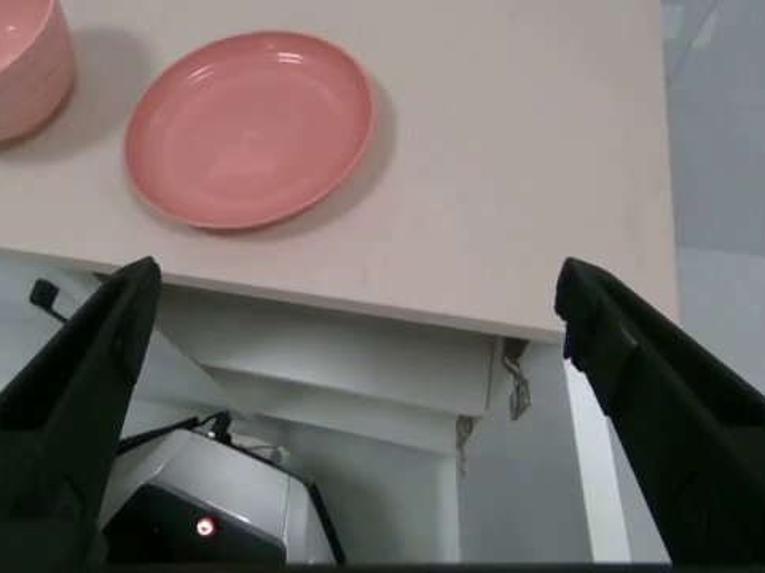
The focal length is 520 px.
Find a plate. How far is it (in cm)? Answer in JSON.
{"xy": [251, 128], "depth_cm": 36.2}
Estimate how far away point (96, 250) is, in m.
0.336
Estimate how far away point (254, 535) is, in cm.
77.7
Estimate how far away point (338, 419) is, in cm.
87.9
